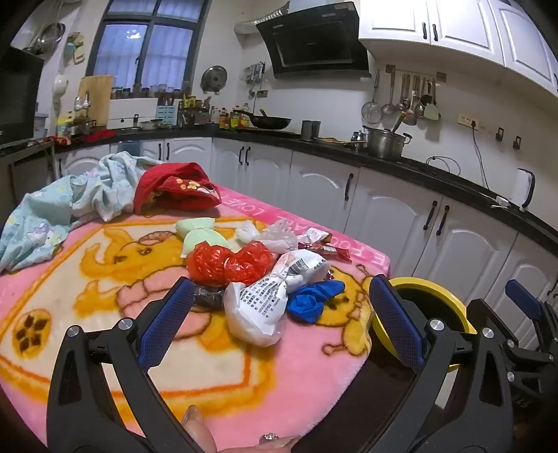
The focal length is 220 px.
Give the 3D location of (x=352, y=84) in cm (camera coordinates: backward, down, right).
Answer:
(-127.1, -100.4, 54.0)

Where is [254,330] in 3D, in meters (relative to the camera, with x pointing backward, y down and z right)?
(-0.195, 0.110, -0.025)

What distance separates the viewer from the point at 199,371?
17.0 cm

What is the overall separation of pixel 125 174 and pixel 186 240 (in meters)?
0.32

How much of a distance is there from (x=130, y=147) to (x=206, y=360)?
4.708ft

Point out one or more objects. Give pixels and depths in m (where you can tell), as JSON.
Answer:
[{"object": "red cloth", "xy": [174, 190], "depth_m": 0.458}, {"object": "pale green knotted bag", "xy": [199, 237]}, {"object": "white printed bag", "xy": [269, 303], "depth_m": 0.216}, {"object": "dark wrapper", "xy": [209, 298], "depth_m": 0.250}, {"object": "blue glove", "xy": [314, 296], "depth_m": 0.272}, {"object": "pink cartoon blanket", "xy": [70, 314]}]

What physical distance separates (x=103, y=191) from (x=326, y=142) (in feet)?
3.28

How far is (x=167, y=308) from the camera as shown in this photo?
80mm

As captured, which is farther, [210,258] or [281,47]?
[281,47]

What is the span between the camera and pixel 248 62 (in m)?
1.88

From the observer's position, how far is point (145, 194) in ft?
1.47

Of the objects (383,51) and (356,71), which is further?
(356,71)

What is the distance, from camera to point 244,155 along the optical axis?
1.38 metres

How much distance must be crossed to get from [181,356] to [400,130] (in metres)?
1.51

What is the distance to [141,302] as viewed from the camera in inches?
9.18

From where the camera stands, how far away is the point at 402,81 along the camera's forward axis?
3.351 feet

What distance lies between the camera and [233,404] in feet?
0.47

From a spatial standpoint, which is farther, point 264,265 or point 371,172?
point 371,172
